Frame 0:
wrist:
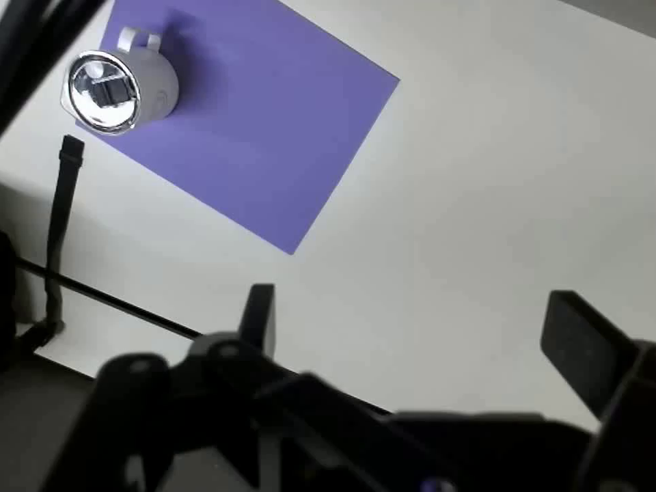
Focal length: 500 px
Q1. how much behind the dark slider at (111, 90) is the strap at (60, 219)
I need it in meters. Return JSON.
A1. {"estimate_m": 0.191}

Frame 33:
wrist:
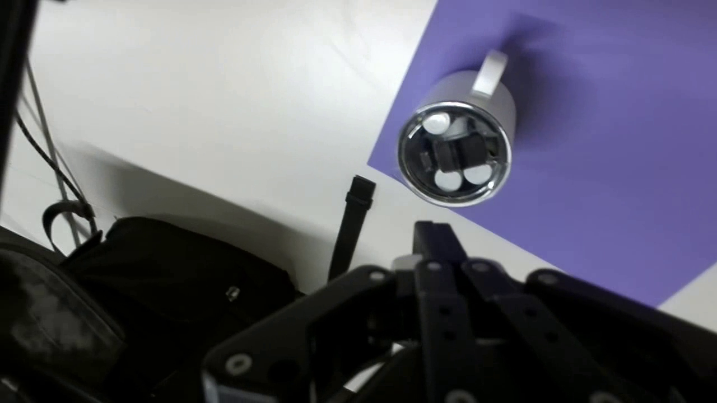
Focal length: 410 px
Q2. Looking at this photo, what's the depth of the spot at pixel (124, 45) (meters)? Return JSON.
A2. {"estimate_m": 0.490}

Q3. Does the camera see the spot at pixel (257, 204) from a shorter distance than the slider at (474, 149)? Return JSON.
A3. {"estimate": false}

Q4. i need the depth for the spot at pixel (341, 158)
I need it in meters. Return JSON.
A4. {"estimate_m": 0.463}

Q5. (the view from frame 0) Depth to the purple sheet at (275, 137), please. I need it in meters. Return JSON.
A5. {"estimate_m": 0.612}

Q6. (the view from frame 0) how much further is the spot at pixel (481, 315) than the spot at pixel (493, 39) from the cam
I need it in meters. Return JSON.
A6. {"estimate_m": 0.133}

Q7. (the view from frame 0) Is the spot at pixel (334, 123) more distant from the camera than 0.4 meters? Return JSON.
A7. {"estimate": true}

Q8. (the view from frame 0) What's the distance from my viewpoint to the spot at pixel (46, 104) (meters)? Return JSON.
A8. {"estimate_m": 0.639}

